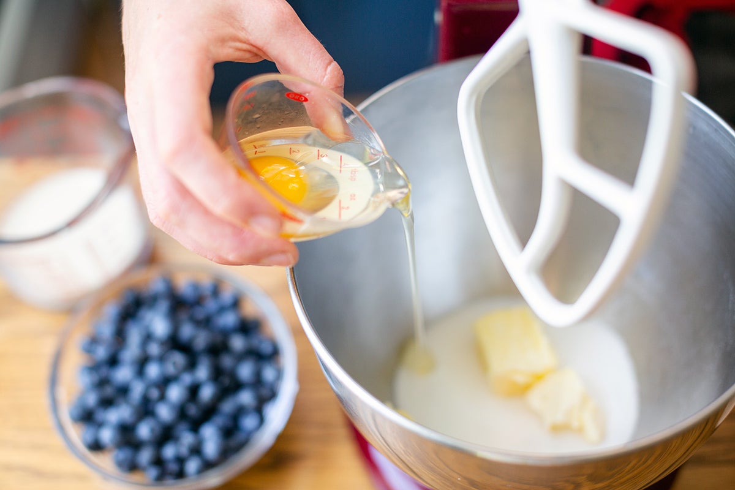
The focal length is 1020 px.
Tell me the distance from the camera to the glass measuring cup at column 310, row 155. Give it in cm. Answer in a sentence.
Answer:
The distance from the camera to the glass measuring cup at column 310, row 155 is 43.9 centimeters.
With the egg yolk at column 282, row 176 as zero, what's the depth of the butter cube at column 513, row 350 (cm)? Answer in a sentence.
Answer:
The distance from the camera to the butter cube at column 513, row 350 exceeds that to the egg yolk at column 282, row 176 by 8.8 centimeters.
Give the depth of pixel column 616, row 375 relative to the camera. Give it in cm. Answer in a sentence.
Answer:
Relative to the camera, pixel column 616, row 375 sits at a depth of 51.7 centimeters.
